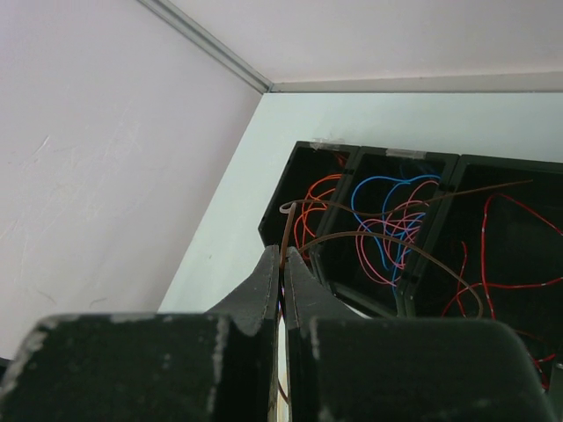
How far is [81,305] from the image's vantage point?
0.73m

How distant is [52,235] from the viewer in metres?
0.66

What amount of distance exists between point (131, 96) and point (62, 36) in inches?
5.52

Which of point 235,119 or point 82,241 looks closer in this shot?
point 82,241

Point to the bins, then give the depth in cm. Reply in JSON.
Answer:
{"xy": [357, 163], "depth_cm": 40.0}

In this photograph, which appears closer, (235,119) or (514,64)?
(514,64)

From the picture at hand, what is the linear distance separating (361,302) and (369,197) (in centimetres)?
12.7

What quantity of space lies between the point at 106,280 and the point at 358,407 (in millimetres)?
831

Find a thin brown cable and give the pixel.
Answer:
[288,227]

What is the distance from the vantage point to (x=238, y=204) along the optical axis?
2.295ft

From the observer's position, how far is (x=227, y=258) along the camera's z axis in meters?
0.66

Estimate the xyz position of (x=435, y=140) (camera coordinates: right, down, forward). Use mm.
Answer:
(189, -92, 432)

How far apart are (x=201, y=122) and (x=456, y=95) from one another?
0.53 m

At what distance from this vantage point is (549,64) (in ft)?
1.21

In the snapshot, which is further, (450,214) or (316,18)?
(316,18)

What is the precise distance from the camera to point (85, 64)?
61.8 cm

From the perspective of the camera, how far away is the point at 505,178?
29.8 cm

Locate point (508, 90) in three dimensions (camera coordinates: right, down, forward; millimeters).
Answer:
(263, -144, 401)

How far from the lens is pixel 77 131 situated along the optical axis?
640mm
